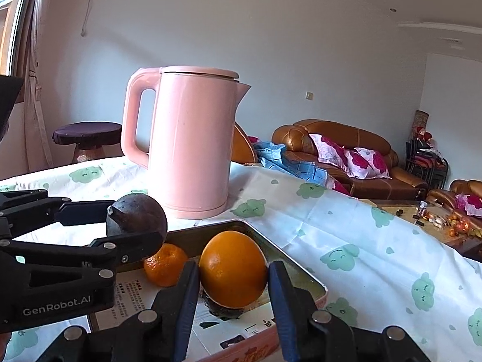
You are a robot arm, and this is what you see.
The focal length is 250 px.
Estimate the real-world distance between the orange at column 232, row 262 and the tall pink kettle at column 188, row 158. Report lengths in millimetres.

Approx. 268 mm

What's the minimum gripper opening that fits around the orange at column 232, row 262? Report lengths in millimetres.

Approx. 33 mm

